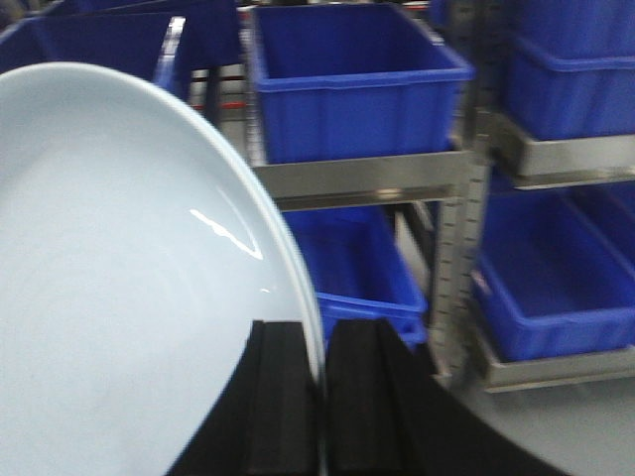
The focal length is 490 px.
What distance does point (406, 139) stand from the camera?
849 millimetres

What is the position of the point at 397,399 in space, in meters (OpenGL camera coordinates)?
(0.013, -0.030, -0.082)

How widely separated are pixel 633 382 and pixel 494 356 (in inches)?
17.70

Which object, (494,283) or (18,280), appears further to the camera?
(494,283)

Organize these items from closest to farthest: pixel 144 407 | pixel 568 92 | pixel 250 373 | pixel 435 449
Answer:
pixel 435 449, pixel 250 373, pixel 144 407, pixel 568 92

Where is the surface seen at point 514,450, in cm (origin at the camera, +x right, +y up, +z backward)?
(2.7, -3.2, -6.7)

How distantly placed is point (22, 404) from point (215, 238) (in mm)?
89

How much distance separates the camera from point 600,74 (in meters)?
0.85

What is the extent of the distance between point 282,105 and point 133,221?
0.70m

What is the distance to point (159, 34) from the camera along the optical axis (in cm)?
113.5

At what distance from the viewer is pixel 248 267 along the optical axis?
5.77 inches

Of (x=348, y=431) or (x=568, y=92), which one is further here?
(x=568, y=92)

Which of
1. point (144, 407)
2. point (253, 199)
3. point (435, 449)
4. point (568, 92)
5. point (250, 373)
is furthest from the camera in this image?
point (568, 92)

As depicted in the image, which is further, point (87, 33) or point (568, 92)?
point (87, 33)

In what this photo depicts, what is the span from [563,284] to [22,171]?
1.55m

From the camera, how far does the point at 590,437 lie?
3.959ft

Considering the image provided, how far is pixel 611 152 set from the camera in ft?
3.12

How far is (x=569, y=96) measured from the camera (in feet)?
2.87

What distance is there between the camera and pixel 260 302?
5.63 inches

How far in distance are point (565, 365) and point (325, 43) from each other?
3.065ft

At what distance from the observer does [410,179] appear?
0.92 meters

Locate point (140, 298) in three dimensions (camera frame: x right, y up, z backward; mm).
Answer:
(-57, -25, -159)

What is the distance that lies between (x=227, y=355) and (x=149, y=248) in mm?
43
